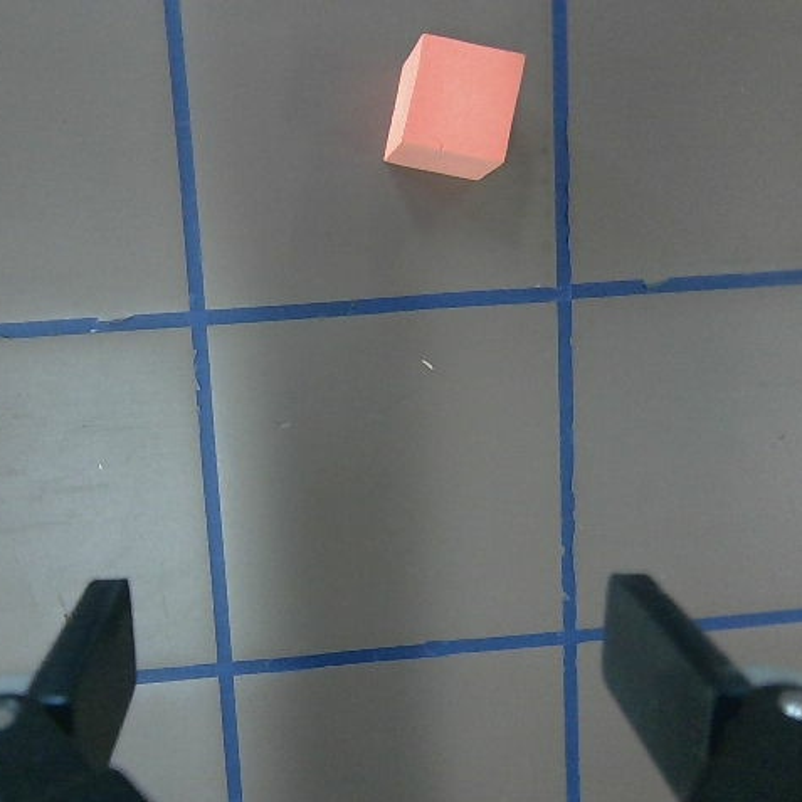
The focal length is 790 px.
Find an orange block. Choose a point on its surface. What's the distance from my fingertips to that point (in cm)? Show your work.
Where the fingertips would meet: at (368, 591), depth ≈ 15.9 cm
Orange block: at (456, 101), depth ≈ 43.7 cm
Forward = object depth - fingertip depth = 43.7 - 15.9 = 27.8 cm
Right of the fingertips ≈ 6.9 cm
Down from the fingertips ≈ -20.5 cm
Total distance = sqrt(forward^2 + right^2 + down^2) = sqrt(27.8^2 + 6.9^2 + (-20.5)^2) = 35.2 cm
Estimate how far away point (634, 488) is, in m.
0.54
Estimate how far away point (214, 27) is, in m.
0.48
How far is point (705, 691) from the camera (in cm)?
10.7
